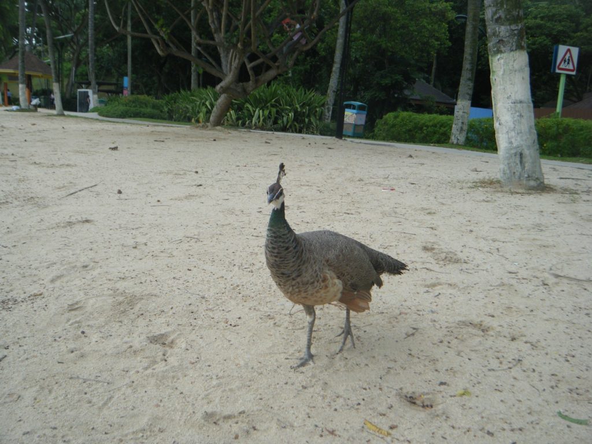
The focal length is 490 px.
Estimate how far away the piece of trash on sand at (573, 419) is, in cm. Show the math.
Opposite edges: (557, 414), (589, 424)
True size ≈ 19.2 cm
Size in the image = √((589 - 557)² + (424 - 414)²) = 34 px
Depth = focal length · true size / size in the image = 490 · 19.2 / 34 = 276.7 cm
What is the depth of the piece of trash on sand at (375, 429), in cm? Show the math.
Opposite edges: (363, 422), (389, 436)
True size ≈ 16.4 cm
Size in the image = √((389 - 363)² + (436 - 422)²) = 30 px
Depth = focal length · true size / size in the image = 490 · 16.4 / 30 = 267.9 cm
